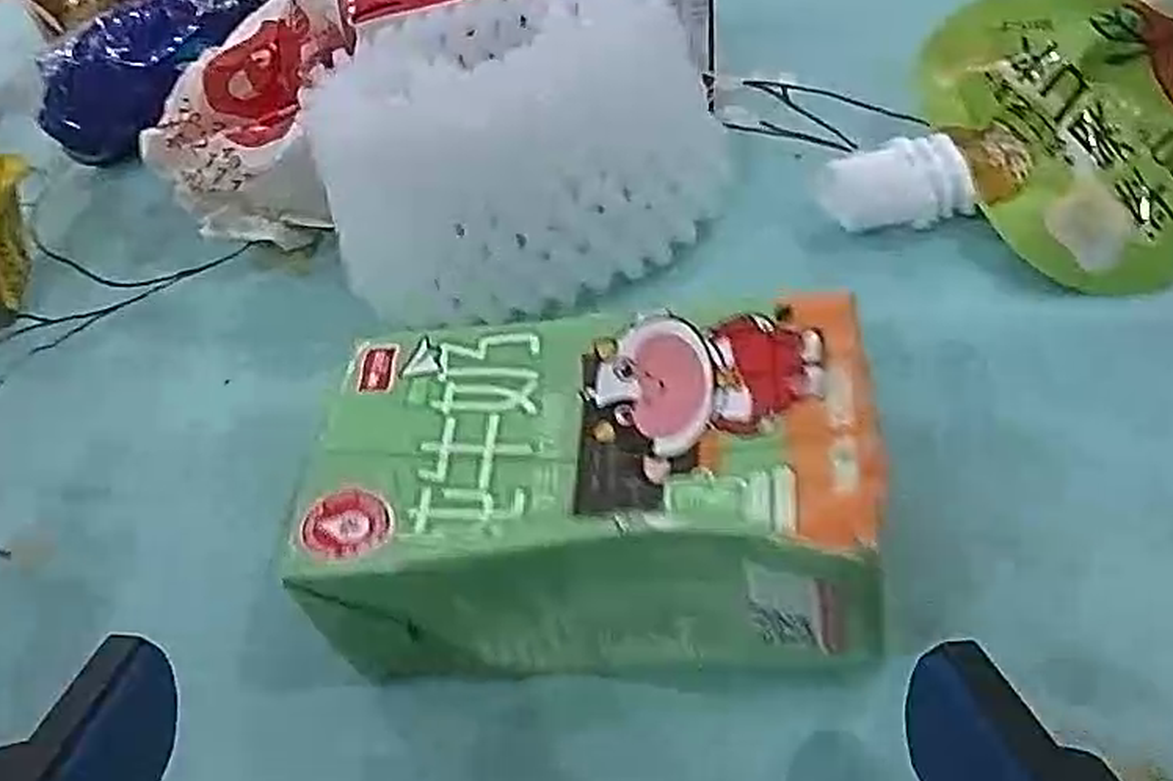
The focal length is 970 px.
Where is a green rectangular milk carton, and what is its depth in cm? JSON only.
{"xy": [593, 502], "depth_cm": 12.0}
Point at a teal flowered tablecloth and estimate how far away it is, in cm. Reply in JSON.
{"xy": [1142, 494], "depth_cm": 12.6}
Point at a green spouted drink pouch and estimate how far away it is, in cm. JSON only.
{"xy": [1142, 110], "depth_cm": 15.5}
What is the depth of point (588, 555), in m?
0.12
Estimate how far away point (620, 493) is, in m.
0.12
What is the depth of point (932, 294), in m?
0.17
